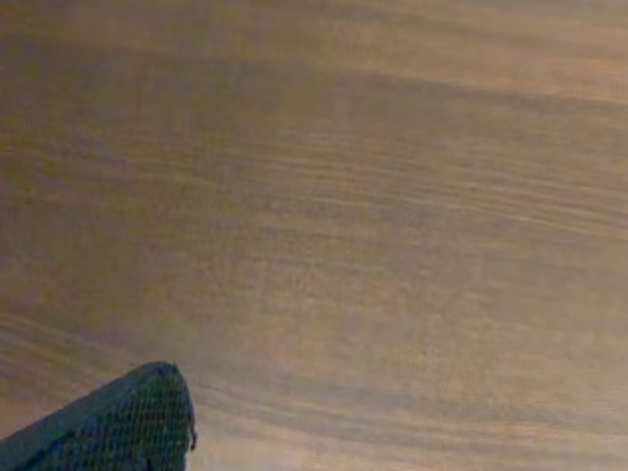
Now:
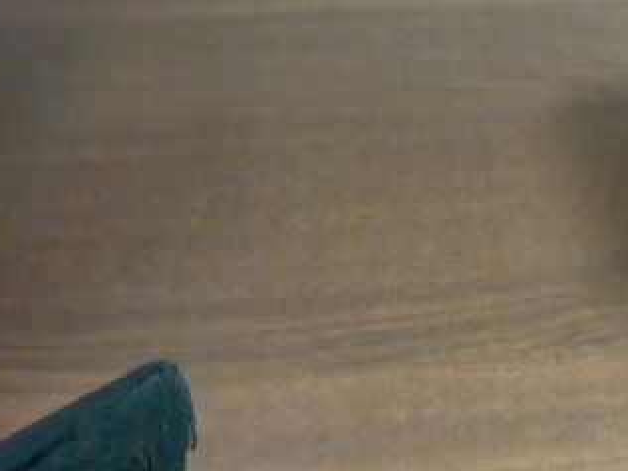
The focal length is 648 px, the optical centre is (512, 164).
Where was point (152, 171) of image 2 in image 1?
[345, 251]
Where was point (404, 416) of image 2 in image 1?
out of view
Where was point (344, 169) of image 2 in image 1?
[509, 284]
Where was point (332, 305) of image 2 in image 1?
[487, 415]
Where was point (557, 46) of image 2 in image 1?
out of view
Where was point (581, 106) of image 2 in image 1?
out of view
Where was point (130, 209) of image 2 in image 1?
[328, 286]
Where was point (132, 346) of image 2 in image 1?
[330, 416]
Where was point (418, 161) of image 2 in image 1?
[575, 288]
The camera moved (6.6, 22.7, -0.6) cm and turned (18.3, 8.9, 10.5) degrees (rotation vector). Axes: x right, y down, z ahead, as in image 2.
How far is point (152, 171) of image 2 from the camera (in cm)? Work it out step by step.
Same point in image 1: (345, 251)
Lens distortion: small
With the camera's turn undone = (345, 251) rotated by (-18.3, -8.9, -10.5) degrees = (249, 537)
Shift in y = 537 − 171 = 366 px
Pixels from centre = 537 − 164 = 373 px
Depth = (focal length × move down − pixels from centre × move ahead) ÷ shift = (648 × 22.7 − 373 × (-0.6)) ÷ 366 = (14709.6 − (-223.8)) ÷ 366 = 14933.4 ÷ 366 = 40.8 cm
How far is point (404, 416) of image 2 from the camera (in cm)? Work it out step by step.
Same point in image 1: out of view, so can't triangulate
Depth by eye ≈ 33.5 cm
